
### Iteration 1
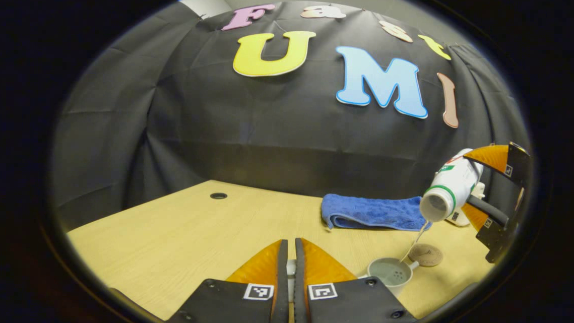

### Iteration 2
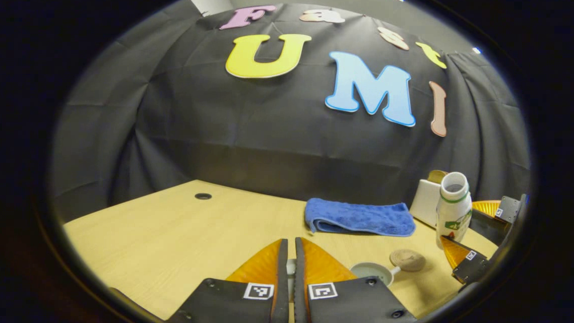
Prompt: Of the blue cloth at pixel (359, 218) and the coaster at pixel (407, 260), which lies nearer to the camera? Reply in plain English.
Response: Closer: the coaster

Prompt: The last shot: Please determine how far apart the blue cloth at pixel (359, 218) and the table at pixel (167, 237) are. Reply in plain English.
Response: roughly 19.7 inches

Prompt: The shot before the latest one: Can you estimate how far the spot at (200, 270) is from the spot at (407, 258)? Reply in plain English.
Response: About 15.4 inches, straight-line.

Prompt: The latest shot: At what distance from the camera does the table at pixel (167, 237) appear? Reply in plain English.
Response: Somewhere near 9.1 inches.

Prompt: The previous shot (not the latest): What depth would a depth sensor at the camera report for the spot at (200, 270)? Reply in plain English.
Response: Maybe 6.7 inches.

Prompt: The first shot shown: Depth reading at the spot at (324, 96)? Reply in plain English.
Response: Depth: 23.6 inches.

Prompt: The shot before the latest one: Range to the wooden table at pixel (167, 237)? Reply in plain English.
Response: Around 9.1 inches.

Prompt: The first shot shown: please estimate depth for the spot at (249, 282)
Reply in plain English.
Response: Maybe 2.3 inches.

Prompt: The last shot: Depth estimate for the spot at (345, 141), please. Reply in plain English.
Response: Maybe 24.5 inches.

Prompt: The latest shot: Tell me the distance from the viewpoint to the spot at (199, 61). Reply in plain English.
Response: Around 23.0 inches.

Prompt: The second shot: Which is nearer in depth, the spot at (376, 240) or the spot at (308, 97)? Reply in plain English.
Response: Going with the spot at (376, 240).

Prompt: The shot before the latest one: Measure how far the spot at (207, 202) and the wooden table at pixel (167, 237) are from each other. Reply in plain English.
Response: Roughly 9.9 inches.

